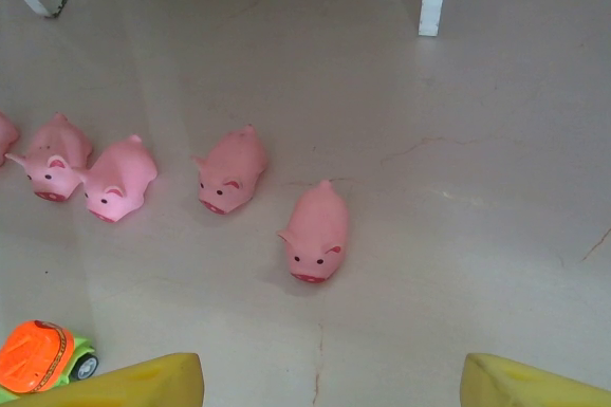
Seen from the camera, does reaching the orange drum from its left put the hand between the pink pig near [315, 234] and the orange drum? no
To grab the orange drum, should the operator jog the gripper to the right or left, as seen in the camera image? left
